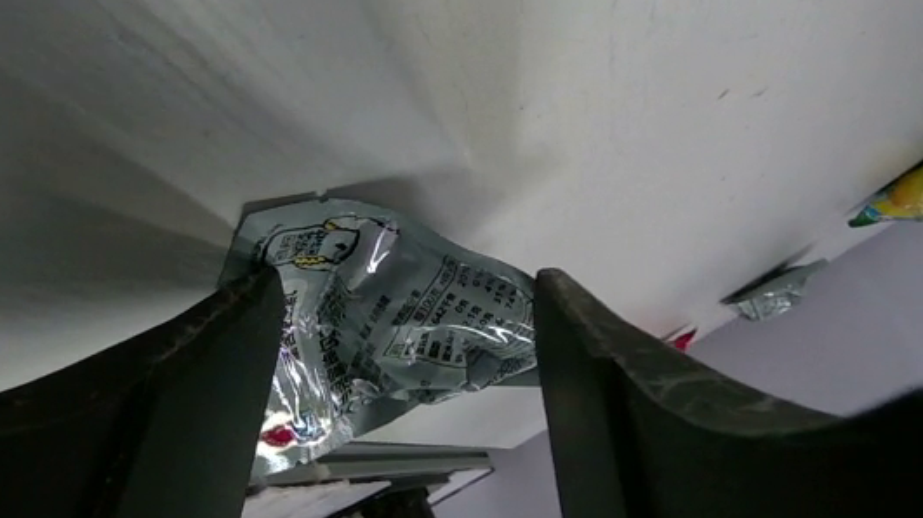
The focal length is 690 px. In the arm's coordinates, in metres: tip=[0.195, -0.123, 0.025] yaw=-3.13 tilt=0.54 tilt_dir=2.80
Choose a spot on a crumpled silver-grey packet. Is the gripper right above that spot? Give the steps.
Crumpled silver-grey packet: at (407, 308)
Spot straight below the gripper: (400, 275)
Gap right in the image ≈ -0.001 m
Gap up in the image ≈ -0.007 m
Image right, in the arm's axes = (cos(yaw), sin(yaw)) = (cos(-3.13), sin(-3.13)) = (-1.000, -0.012)
Image up, in the arm's axes = (-sin(yaw), cos(yaw)) = (0.012, -1.000)
Move = gap right · image right + gap up · image up = -0.001 · (-1.000, -0.012) + (-0.007) · (0.012, -1.000) = (0.001, 0.007) m
Target = tip + move = (0.195, -0.123) + (0.001, 0.007) = (0.196, -0.116) m
Distance to move = √(0.001² + 0.007²) = 0.007 m
Lined up (within 0.02 m)? 0.007 < 0.02, so yes
